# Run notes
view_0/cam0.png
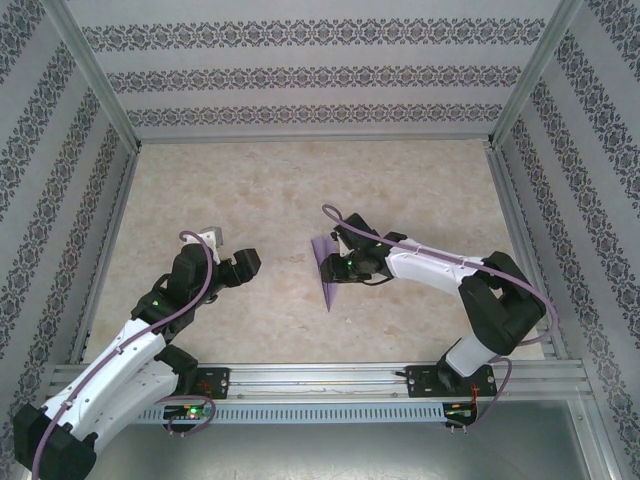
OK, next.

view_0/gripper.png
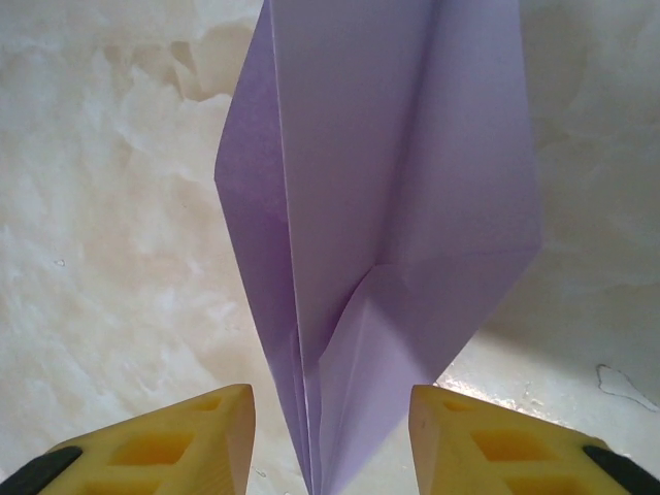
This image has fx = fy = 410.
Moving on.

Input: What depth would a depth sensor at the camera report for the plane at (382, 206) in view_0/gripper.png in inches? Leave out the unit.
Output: 4.5
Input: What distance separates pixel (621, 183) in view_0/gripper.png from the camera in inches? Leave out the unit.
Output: 4.0
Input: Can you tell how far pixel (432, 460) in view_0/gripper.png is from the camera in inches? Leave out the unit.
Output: 3.0
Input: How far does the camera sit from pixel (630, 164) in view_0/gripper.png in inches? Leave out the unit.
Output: 3.9
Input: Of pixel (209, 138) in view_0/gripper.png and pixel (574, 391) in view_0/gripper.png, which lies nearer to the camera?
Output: pixel (574, 391) in view_0/gripper.png
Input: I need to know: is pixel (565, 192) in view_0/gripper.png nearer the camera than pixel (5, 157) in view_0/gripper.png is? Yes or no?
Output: Yes.
